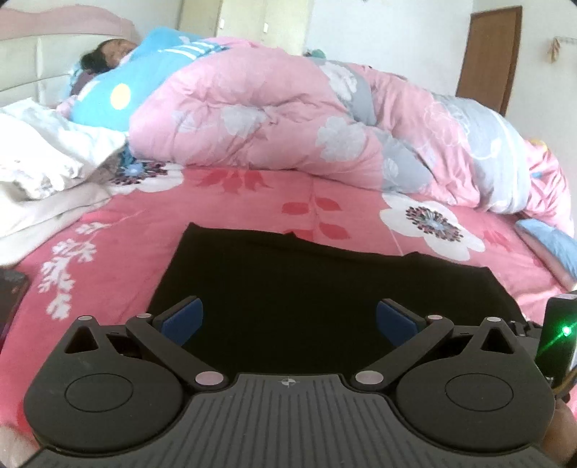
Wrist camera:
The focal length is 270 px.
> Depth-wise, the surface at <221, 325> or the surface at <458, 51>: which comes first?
surface at <221, 325>
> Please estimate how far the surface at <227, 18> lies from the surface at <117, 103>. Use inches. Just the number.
67.7
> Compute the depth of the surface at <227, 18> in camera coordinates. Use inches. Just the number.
58.5
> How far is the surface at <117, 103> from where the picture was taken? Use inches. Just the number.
16.9
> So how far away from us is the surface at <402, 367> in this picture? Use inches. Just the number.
2.6
